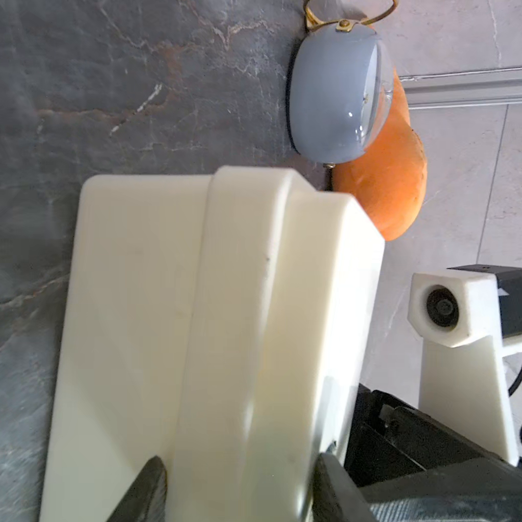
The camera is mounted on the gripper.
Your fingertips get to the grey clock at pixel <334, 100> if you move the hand 6.4cm to the right, 8.9cm up and 19.7cm forward.
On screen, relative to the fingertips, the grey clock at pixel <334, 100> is higher.
